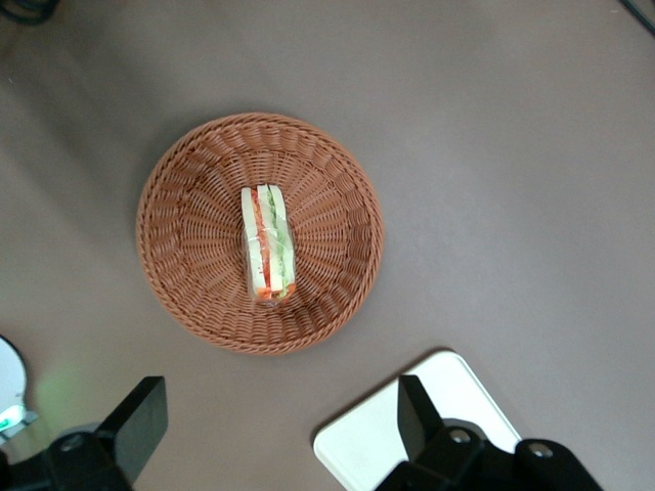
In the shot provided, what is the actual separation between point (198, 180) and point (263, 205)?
97 millimetres

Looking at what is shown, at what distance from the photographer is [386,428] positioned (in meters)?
0.60

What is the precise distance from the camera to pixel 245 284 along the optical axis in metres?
0.52

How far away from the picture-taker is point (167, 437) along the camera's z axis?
590 mm

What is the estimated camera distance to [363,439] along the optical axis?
599 millimetres

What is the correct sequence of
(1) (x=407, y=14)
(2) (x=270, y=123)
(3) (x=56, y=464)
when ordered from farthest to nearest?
(1) (x=407, y=14) > (2) (x=270, y=123) > (3) (x=56, y=464)

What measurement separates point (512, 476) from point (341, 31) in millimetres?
496

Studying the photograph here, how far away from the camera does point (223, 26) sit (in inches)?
18.45

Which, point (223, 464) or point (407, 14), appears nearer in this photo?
point (407, 14)

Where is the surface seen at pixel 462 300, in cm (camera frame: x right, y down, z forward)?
(18.6, 7.0, 55.8)

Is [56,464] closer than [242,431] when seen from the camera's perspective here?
Yes

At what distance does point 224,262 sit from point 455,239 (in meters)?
0.31

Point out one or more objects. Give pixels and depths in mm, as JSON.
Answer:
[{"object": "basket", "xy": [193, 205], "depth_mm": 503}, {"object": "sandwich", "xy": [269, 256], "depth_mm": 424}]

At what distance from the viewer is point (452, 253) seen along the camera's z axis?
21.37 inches

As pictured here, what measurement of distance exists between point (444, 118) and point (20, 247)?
1.887 feet

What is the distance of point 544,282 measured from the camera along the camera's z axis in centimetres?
55.8

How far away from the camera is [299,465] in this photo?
609 mm

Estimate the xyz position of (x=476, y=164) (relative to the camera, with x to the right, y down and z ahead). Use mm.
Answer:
(191, -113, 517)
